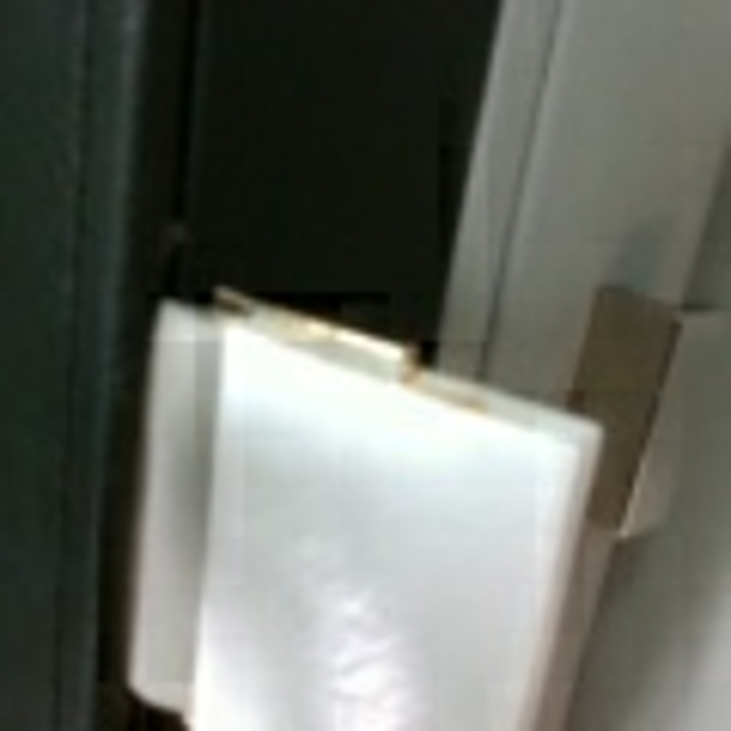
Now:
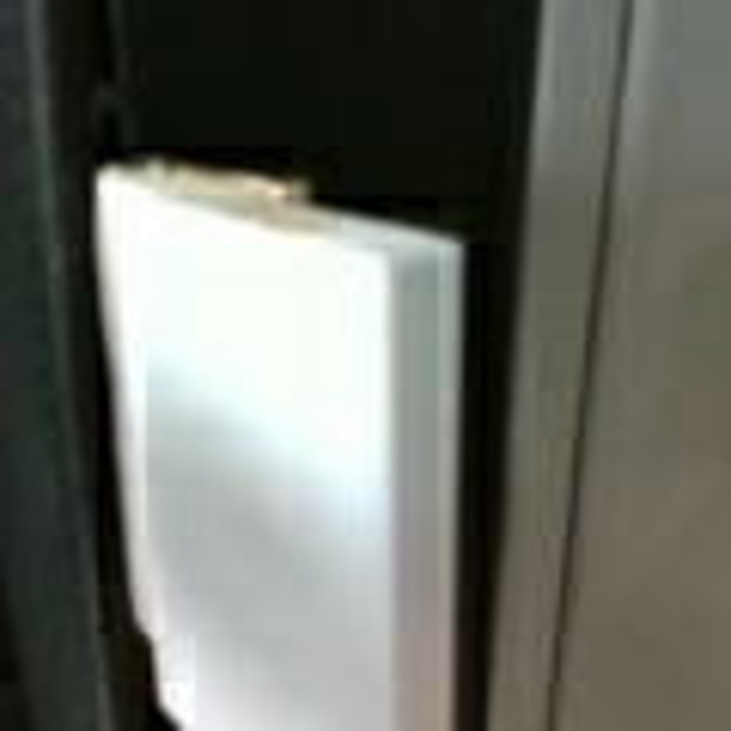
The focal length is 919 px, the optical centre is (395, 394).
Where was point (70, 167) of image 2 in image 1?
[136, 294]
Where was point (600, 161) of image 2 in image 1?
[494, 276]
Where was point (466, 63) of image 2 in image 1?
[420, 204]
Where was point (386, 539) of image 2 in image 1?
[535, 628]
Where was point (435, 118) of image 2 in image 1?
[396, 246]
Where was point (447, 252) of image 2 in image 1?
[593, 434]
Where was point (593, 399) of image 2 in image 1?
hidden
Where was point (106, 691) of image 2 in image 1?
out of view
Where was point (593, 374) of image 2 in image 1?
hidden
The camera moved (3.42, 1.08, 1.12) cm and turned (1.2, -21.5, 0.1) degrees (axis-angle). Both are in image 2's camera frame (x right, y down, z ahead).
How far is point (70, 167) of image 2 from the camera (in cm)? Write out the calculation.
Same point in image 1: (136, 294)
Lens distortion: small
With the camera's turn undone = (136, 294) rotated by (-1.2, 21.5, -0.1) degrees = (488, 317)
Disparity in x = 488 - 70 = 418 px
Pixels from centre = 488 - 395 = 93 px
Depth = (focal length * move right - pixels from centre * move ahead) / disparity = (919 * 3.42 - 93 * 1.12) / 418 = (3142.98 - 104.16) / 418 = 3038.82 / 418 = 7.3 cm
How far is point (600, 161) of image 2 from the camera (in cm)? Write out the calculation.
Same point in image 1: (494, 276)
Lens distortion: small
With the camera's turn undone = (494, 276) rotated by (-1.2, 21.5, -0.1) degrees = (875, 282)
Disparity in x = 875 - 600 = 275 px
Pixels from centre = 875 - 395 = 480 px
Depth = (focal length * move right - pixels from centre * move ahead) / disparity = (919 * 3.42 - 480 * 1.12) / 275 = (3142.98 - 537.6) / 275 = 2605.38 / 275 = 9.5 cm
